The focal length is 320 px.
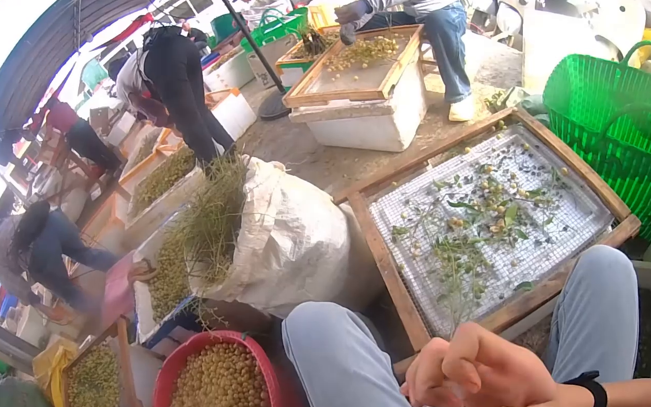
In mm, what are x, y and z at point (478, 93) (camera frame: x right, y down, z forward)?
(798, -601, 1476)

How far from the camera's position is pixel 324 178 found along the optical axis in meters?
1.556

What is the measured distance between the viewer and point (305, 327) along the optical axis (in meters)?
0.428

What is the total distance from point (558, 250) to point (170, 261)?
126.8 centimetres

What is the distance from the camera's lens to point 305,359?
40.1 centimetres

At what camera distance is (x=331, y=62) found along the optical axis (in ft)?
4.699

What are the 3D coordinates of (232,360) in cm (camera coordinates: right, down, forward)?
(-25.9, 41.5, 75.4)

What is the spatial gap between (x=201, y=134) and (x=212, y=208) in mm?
1033

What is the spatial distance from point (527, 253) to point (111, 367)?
137.6cm

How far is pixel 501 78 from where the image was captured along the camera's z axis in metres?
1.583

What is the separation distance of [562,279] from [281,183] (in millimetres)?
585

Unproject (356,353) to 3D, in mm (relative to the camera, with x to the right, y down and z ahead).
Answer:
(41, 205, 400)

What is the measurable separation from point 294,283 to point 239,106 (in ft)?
5.988

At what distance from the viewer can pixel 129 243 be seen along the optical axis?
1.570m

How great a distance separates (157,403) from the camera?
0.757 metres

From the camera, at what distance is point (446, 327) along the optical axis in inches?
19.70

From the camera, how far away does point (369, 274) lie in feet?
2.578
